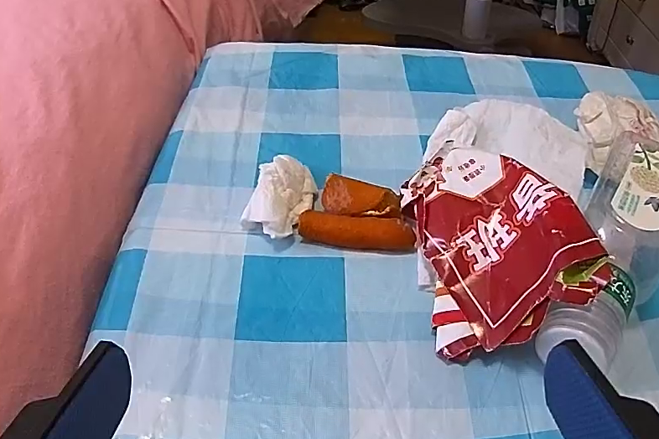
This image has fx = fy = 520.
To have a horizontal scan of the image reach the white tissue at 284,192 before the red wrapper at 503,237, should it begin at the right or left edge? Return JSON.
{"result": "left"}
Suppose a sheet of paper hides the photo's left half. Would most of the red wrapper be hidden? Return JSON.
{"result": "no"}
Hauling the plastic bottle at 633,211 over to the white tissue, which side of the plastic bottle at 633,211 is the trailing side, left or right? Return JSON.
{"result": "right"}
